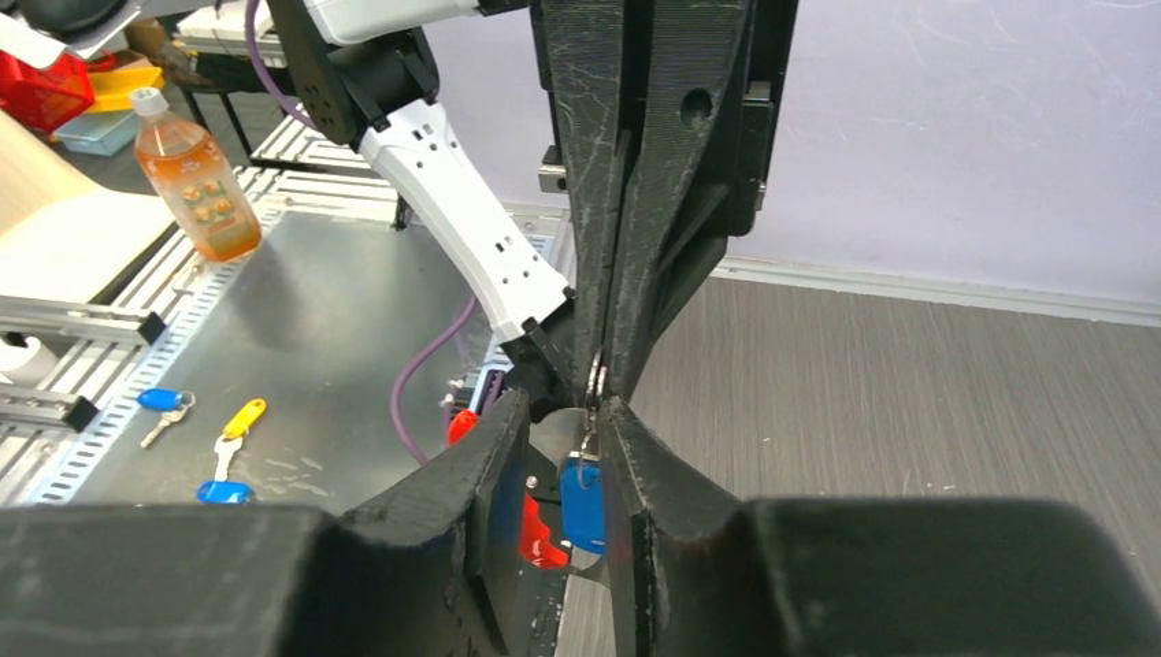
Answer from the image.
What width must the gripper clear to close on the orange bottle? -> 80 mm.
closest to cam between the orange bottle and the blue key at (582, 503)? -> The blue key.
